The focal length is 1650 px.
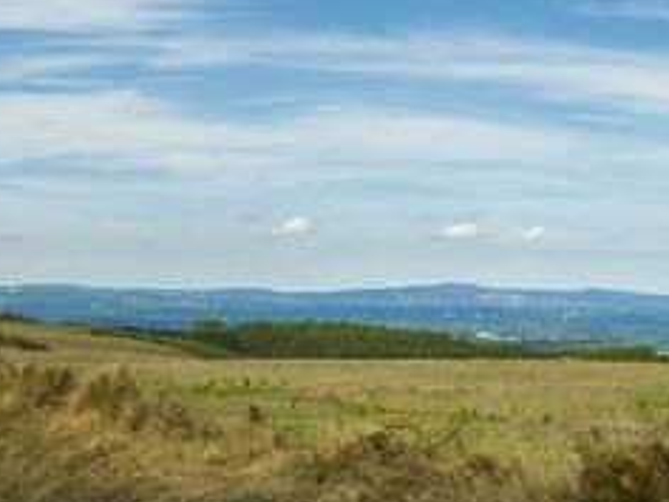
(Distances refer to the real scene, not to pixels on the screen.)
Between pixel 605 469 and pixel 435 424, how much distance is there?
42.5 ft

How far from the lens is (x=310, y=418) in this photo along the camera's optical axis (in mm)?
26503

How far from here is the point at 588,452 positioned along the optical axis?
11414 mm

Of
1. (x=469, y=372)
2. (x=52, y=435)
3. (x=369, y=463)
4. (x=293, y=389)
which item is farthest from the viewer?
(x=469, y=372)

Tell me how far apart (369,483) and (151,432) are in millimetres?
7944

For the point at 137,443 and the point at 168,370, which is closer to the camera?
the point at 137,443

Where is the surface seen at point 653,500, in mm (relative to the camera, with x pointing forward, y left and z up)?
(10534, -2057, -1613)

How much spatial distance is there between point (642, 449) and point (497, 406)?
17859 millimetres

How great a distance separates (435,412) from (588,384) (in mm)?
15050

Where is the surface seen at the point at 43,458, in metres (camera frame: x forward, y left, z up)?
(24.30, 4.18, -2.99)

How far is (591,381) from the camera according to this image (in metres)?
44.1

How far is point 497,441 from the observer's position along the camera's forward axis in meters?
18.6

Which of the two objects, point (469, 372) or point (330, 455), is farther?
point (469, 372)

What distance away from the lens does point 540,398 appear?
32412mm

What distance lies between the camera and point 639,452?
11199 mm

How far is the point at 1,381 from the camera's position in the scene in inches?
1410

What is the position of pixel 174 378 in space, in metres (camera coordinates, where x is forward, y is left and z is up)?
(49.97, 4.77, -3.82)

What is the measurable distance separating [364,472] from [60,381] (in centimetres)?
1580

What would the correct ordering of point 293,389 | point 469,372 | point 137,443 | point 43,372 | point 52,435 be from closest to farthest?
point 137,443 < point 52,435 < point 43,372 < point 293,389 < point 469,372

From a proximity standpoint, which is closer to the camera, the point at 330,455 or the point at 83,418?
the point at 330,455

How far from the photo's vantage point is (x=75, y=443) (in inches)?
943

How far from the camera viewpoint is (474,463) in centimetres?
1366

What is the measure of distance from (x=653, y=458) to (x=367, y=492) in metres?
4.24
